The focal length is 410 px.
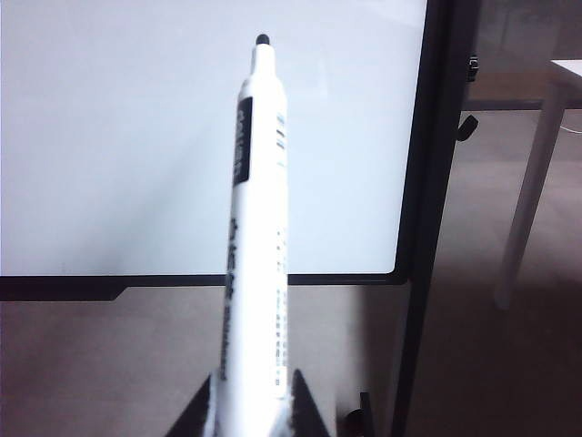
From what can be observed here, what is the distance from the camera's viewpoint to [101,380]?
1.200 m

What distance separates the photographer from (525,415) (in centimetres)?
103.4

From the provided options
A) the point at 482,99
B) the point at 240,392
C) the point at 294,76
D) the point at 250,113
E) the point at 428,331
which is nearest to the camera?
the point at 240,392

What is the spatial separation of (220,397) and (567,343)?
4.699ft

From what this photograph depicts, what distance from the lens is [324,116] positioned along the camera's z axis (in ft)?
1.236

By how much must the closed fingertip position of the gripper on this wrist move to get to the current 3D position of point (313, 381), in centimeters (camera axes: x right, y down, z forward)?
(5.7, 42.0, 106.2)

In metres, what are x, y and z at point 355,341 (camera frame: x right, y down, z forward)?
(0.179, 0.379, 1.262)

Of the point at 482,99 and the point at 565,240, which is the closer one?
the point at 565,240

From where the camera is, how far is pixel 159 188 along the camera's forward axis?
1.375 feet

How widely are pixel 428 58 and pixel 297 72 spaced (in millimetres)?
110

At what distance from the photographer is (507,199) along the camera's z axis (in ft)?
6.290

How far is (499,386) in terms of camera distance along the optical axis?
1109 millimetres

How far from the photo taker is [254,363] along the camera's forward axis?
8.4 cm

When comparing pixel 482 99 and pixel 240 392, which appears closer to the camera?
pixel 240 392

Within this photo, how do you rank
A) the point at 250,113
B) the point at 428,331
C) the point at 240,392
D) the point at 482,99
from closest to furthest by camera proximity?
1. the point at 240,392
2. the point at 250,113
3. the point at 428,331
4. the point at 482,99

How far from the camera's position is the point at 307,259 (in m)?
0.459

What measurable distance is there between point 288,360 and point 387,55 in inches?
40.85

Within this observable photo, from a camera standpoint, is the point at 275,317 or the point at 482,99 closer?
the point at 275,317

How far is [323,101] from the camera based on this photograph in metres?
0.370

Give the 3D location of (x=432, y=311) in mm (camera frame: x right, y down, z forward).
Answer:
(443, 307, 1349)

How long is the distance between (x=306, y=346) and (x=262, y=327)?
1228 mm

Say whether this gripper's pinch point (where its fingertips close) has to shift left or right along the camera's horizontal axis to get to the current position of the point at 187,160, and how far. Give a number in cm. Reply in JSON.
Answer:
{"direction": "left", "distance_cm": 9.7}

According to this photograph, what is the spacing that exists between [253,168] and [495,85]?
310.7 cm

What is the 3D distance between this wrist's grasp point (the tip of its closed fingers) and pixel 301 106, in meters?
0.309

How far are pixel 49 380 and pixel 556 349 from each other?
147.5 centimetres

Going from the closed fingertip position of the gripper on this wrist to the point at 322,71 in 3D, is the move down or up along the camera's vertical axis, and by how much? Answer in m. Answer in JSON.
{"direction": "up", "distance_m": 0.163}

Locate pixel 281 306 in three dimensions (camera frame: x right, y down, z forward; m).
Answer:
(-0.003, 0.020, 0.094)
